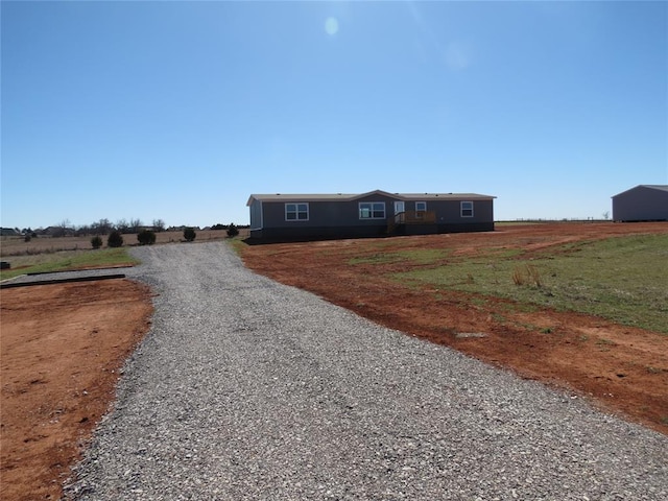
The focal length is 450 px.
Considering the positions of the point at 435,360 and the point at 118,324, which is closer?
the point at 435,360

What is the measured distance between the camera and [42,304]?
14664mm

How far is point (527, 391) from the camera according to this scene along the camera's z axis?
5.27 metres

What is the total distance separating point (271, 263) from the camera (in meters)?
22.7

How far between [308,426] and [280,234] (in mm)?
32182

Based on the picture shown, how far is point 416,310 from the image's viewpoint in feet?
33.9

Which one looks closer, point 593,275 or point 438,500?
point 438,500

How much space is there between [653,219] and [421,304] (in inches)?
1830

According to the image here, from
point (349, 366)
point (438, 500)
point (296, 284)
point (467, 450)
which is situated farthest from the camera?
point (296, 284)

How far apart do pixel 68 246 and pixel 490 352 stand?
51119 mm

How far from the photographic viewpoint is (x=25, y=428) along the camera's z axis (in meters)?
5.31

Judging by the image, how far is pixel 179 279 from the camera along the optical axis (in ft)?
60.4

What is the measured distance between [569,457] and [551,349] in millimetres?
3541

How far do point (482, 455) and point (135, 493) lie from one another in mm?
2851

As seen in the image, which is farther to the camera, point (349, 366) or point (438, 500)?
point (349, 366)

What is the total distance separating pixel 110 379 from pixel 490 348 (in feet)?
18.9

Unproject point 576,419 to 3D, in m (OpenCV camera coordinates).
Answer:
(2.40, 1.67, 4.51)

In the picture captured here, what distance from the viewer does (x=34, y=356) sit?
8.52 metres

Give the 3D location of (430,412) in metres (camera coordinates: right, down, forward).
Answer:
(1.01, 1.70, 4.76)

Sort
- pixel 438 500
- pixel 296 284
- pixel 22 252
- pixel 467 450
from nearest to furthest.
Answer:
pixel 438 500
pixel 467 450
pixel 296 284
pixel 22 252

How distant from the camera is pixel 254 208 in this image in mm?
40812

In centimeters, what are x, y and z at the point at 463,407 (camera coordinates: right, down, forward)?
(138, 167, 485)

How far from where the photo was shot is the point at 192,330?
9352 millimetres
